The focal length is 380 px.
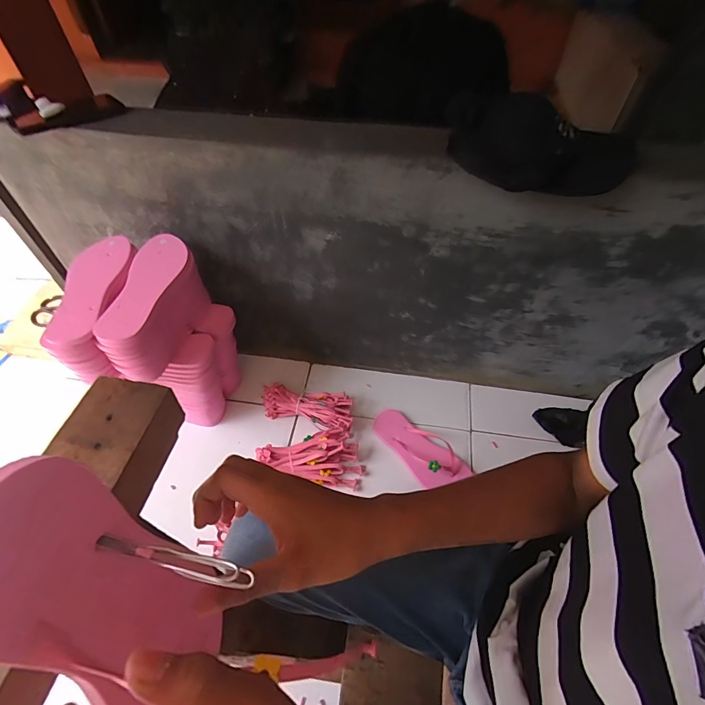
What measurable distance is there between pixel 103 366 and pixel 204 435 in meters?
0.289

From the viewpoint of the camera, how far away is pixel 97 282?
0.631m

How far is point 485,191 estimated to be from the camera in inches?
21.41

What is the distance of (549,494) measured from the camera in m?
0.354

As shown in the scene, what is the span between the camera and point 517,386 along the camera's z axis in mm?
890

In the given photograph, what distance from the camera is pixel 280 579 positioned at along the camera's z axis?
0.250 meters

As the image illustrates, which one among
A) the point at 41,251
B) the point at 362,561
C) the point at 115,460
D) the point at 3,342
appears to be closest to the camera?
the point at 115,460

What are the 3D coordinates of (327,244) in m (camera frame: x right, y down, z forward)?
(-0.046, -0.199, 0.694)

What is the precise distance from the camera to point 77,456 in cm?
23.0

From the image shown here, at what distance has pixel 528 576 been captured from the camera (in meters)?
0.401

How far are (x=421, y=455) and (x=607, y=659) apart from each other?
0.551 meters

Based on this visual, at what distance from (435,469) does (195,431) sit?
0.532m

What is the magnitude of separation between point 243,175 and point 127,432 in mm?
509

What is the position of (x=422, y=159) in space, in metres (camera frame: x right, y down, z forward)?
(0.103, -0.286, 0.558)

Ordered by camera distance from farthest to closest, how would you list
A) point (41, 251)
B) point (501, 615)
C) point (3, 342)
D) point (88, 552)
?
1. point (3, 342)
2. point (41, 251)
3. point (501, 615)
4. point (88, 552)

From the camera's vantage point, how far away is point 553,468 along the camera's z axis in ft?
1.220

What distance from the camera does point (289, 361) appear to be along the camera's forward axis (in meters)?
0.965

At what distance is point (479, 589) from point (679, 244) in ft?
1.854

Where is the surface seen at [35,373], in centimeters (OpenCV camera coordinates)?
(-85.9, 5.8, 102.3)

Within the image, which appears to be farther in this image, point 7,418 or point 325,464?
point 7,418

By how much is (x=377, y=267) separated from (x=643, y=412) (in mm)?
496

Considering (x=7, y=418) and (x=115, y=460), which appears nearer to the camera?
(x=115, y=460)
